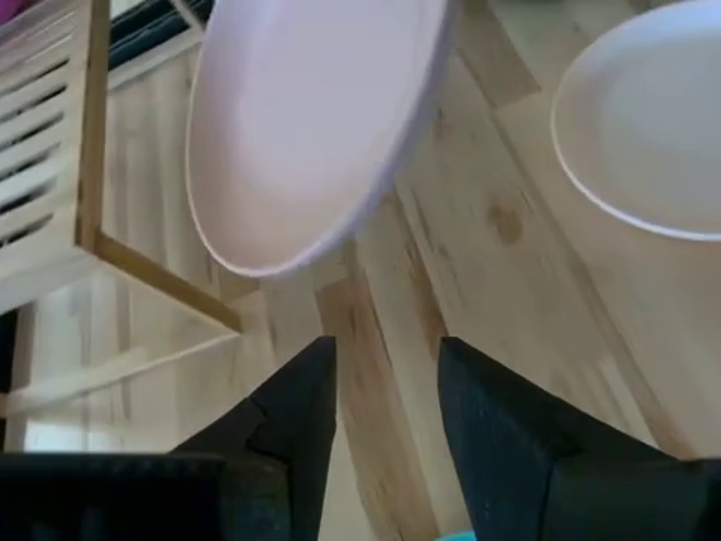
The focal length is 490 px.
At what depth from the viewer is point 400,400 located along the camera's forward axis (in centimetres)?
32.9

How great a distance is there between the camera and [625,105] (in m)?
0.36

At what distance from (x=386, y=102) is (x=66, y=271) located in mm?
196

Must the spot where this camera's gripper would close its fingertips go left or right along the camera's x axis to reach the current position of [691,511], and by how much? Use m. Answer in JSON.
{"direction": "right", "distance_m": 0.020}

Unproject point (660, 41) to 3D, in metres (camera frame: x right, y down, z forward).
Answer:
(0.222, -0.169, 0.363)

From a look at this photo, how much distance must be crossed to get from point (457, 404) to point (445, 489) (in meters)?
0.24

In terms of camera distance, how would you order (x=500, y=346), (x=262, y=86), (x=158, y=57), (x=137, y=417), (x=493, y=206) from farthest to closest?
(x=158, y=57)
(x=137, y=417)
(x=493, y=206)
(x=500, y=346)
(x=262, y=86)

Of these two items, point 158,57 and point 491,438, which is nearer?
point 491,438

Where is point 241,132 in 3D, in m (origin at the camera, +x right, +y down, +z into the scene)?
(-0.067, -0.077, 0.272)

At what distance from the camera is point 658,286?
0.996 ft

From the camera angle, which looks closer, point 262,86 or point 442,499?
point 262,86

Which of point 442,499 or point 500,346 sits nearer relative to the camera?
point 442,499

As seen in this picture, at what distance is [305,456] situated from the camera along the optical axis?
0.07 metres

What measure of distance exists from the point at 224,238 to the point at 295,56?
0.10 metres

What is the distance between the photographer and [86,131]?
0.29 m

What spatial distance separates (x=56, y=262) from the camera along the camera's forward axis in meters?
0.25

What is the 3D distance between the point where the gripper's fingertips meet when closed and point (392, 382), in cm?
23.3

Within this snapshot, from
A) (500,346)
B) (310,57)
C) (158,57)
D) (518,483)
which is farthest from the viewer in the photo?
(158,57)

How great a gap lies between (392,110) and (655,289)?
21.9cm

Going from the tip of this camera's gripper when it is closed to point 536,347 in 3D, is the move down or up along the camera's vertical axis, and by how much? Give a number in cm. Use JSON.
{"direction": "down", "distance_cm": 3.0}

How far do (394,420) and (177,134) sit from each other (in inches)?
15.12

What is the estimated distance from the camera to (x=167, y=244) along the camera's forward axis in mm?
461

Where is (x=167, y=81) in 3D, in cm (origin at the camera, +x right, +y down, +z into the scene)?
(-22.7, -22.2, 56.6)

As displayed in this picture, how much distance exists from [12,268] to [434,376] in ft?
0.85

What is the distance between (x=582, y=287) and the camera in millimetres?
318

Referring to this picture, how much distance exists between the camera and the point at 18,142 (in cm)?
30.4

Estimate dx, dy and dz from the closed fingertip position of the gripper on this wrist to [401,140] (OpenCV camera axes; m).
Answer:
(0.006, -0.063, 0.051)
